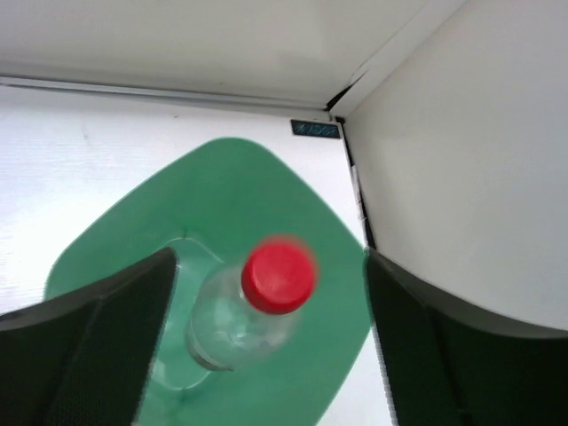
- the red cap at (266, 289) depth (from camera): 15 centimeters
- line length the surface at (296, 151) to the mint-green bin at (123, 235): 42 centimeters
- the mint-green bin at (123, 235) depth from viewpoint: 27 centimeters
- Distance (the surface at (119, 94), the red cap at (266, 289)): 50 centimeters
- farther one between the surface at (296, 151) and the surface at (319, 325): the surface at (296, 151)
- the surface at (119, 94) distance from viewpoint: 53 centimeters
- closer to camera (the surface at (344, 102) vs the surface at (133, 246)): the surface at (133, 246)
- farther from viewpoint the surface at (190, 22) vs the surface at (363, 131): the surface at (363, 131)
